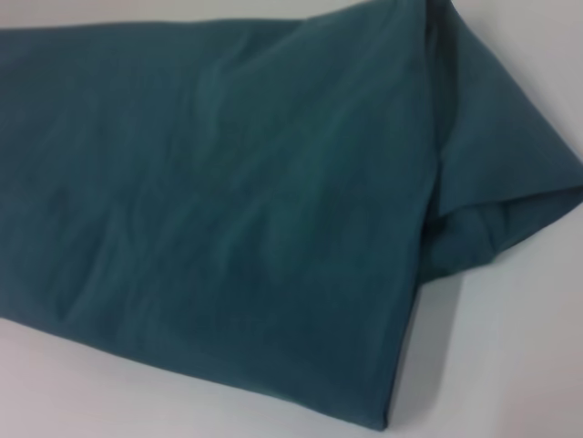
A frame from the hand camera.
Prompt: Quick sanity check: the tucked sleeve at (510, 182) more than 10 cm out from the camera?
(1) Yes
(2) No
Response: 1

Prompt: how far away is the point at (238, 263) from the camera in this shot
(1) 58.8 cm
(2) 28.8 cm
(3) 84.0 cm
(4) 41.1 cm
Response: 2

Prompt: Seen from the camera, which is farther off, the point at (406, 141) or the point at (563, 360)?
(1) the point at (563, 360)
(2) the point at (406, 141)
Response: 2

Prompt: i need the depth for the point at (377, 183)
(1) 29.9 cm
(2) 13.2 cm
(3) 8.7 cm
(4) 19.8 cm
Response: 1

Prompt: how far away is the point at (256, 259) from the tucked sleeve at (510, 182)
(1) 13.3 cm
(2) 7.6 cm
(3) 4.4 cm
Response: 1

Prompt: Please determine how far apart the point at (147, 283) and the point at (563, 360) are.
(1) 21.1 cm
(2) 13.4 cm
Response: 1

Prompt: So how far away from us is the point at (147, 283) in this picture?
(1) 18.0 cm
(2) 30.6 cm
Response: 2

